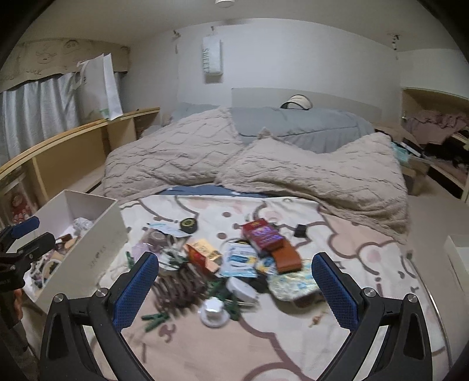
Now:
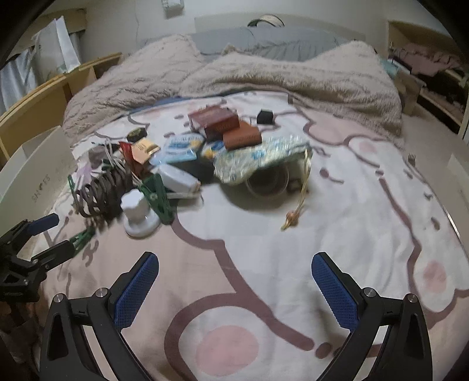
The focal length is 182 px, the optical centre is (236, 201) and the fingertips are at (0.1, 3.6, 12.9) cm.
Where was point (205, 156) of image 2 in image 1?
[259, 270]
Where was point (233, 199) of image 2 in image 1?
[280, 306]
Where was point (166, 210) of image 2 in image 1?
[236, 312]
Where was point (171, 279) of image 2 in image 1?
[242, 355]
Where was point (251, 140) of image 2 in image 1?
[295, 268]
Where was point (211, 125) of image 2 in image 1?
[265, 246]
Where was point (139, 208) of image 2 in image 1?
[220, 311]
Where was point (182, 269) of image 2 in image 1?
[248, 349]
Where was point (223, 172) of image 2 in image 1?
[276, 291]
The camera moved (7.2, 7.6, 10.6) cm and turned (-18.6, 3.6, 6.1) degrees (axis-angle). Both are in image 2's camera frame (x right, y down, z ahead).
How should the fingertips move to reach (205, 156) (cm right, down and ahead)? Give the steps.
Same point in image 1: (259, 270)
Lens distortion: too large to triangulate
Depth ≈ 23.2 cm
Right of the camera ≈ -4.0 cm
Down from the camera ≈ -6.0 cm
Offset = (right, down, depth) - fingertips = (-4.0, -6.0, 23.2) - (0.1, 3.6, 12.9) = (-4.1, -9.6, 10.3) cm
Would closing now pinch that exact spot? no
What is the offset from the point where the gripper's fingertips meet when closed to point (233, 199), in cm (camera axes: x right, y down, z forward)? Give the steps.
Same point in image 1: (280, 306)
Lens distortion: too large to triangulate
Depth ≈ 19.7 cm
Right of the camera = (x - centre x) * depth / focal length = (233 - 236) * 19.7 / 182 = -0.3 cm
Down from the camera = (y - centre y) * depth / focal length = (199 - 201) * 19.7 / 182 = -0.2 cm
Offset = (right, down, depth) - fingertips = (-0.3, -0.2, 19.7) - (0.1, 3.6, 12.9) = (-0.4, -3.8, 6.8) cm
Would closing now pinch that exact spot? no
